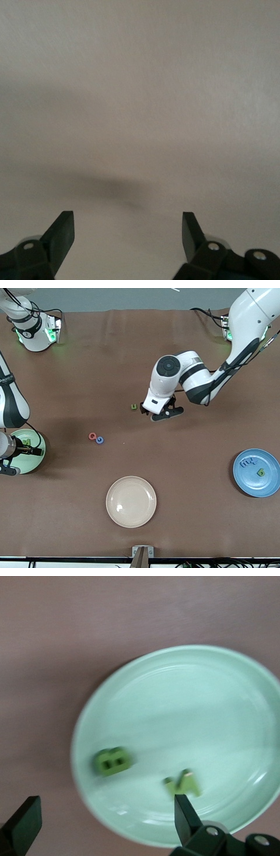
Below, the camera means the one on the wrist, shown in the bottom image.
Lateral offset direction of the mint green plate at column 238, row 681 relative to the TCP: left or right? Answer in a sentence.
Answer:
The mint green plate at column 238, row 681 lies to the gripper's right.
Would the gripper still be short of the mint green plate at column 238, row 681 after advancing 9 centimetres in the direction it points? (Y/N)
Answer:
N
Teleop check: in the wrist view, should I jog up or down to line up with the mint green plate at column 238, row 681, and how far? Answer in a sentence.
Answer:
In gripper coordinates, the vertical delta from the gripper's pointing axis to the mint green plate at column 238, row 681 is 8.7 centimetres up.
